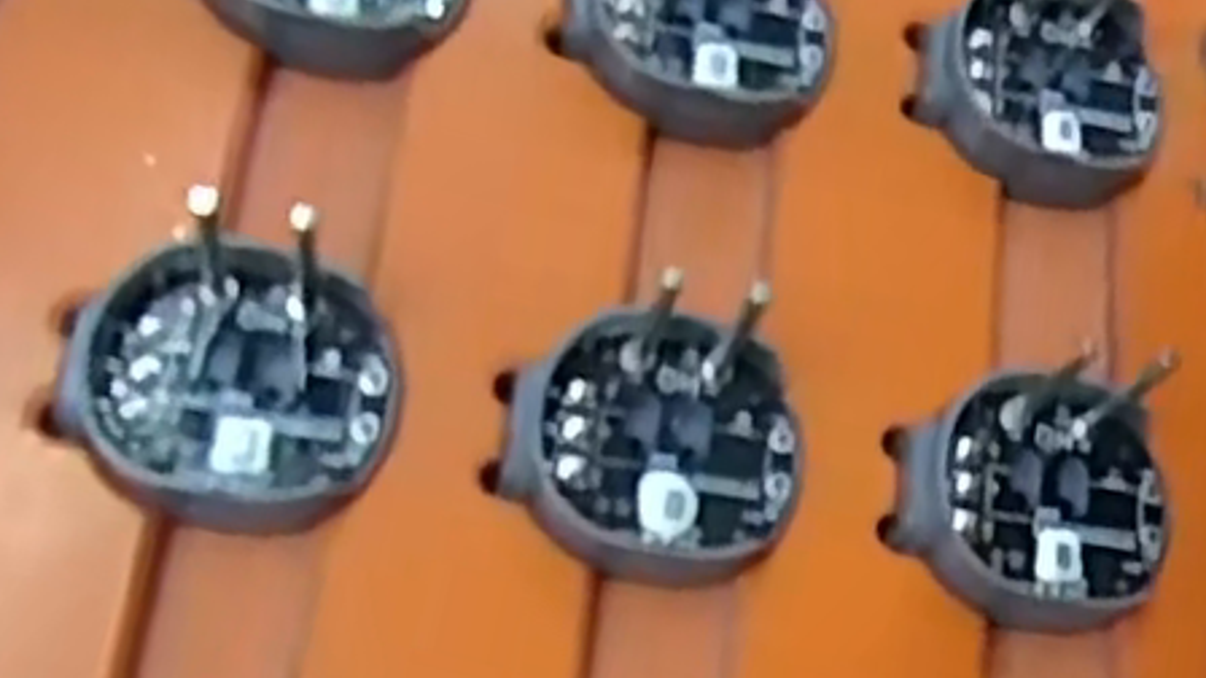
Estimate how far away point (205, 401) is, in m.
0.159
